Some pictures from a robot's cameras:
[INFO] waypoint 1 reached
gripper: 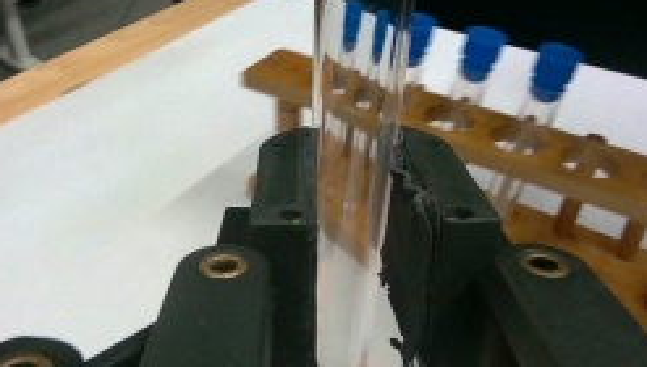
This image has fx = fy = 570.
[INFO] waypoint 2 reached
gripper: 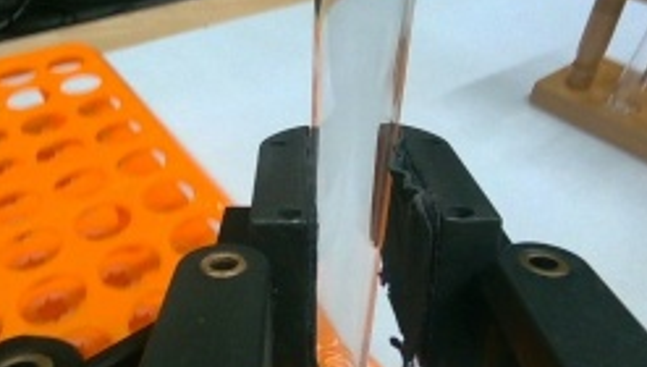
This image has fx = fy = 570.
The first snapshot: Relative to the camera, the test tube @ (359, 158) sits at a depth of 7.8 cm.
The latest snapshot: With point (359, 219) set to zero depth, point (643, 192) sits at 20.1 cm.
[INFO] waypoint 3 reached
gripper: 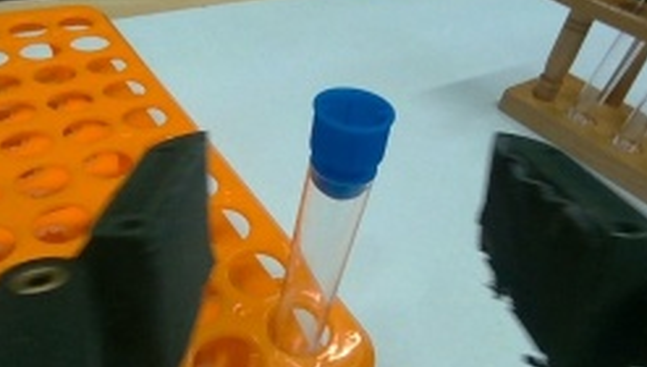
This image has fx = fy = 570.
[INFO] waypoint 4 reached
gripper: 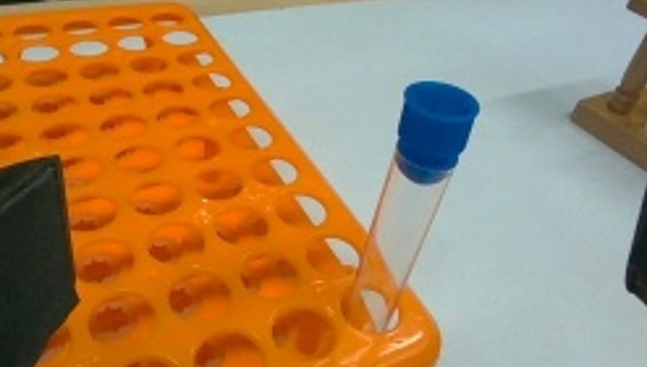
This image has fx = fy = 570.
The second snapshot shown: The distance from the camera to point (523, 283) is 6.9 cm.
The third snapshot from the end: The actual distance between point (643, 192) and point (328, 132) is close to 26.0 cm.
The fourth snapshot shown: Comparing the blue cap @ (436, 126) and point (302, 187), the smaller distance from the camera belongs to the blue cap @ (436, 126).
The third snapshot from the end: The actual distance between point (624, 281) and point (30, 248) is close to 22.5 cm.
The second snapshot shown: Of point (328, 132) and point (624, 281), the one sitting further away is point (624, 281).
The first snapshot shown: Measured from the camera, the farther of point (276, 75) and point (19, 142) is point (19, 142).
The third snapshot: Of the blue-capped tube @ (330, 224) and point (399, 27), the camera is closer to the blue-capped tube @ (330, 224).
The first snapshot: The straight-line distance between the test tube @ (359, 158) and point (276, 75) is 21.7 cm.
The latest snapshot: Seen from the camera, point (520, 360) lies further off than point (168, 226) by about 4.0 cm.
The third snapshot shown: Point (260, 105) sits 33.2 cm from the camera.
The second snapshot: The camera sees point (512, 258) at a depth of 7.5 cm.
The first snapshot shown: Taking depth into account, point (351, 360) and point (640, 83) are 45.2 cm apart.
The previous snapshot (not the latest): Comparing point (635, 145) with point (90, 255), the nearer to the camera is point (90, 255).
